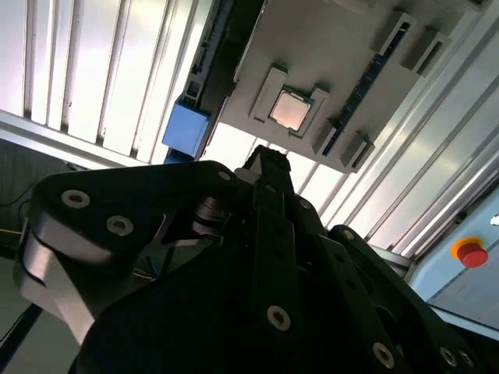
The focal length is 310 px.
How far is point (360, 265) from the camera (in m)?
0.110
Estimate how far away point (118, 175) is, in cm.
8.8
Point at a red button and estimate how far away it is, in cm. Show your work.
Position in the image: (472, 255)
Endpoints: (472, 243), (472, 267)
Span in pixels = 267 - 243 = 24 px
Real span ≈ 2.9 cm
Depth = focal length * real span / span in pixels = 310 * 2.9 / 24 = 37.5 cm
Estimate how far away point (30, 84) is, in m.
0.325
